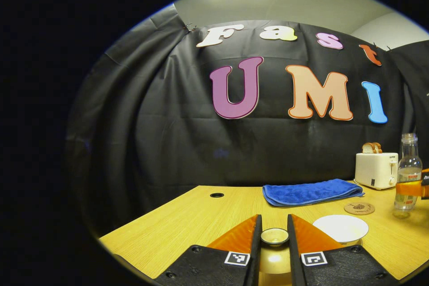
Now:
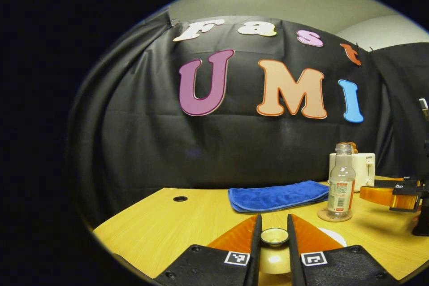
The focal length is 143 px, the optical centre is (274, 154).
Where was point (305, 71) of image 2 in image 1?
[330, 75]
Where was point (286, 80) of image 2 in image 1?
[313, 84]
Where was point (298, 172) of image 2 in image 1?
[327, 171]
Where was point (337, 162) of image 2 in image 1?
[363, 162]
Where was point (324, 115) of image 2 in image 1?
[350, 117]
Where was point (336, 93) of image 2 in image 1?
[360, 95]
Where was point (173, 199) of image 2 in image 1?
[210, 195]
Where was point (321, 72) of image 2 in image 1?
[345, 75]
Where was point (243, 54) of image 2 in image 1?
[270, 60]
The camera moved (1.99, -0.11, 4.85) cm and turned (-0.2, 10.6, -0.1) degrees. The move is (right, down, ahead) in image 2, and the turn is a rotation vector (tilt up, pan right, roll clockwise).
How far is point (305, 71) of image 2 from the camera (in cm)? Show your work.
Match in image 1: (330, 75)
Lens distortion: too large to triangulate
Depth ≈ 60.2 cm
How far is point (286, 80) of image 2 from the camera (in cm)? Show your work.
Match in image 1: (313, 84)
Lens distortion: too large to triangulate
Depth ≈ 57.2 cm
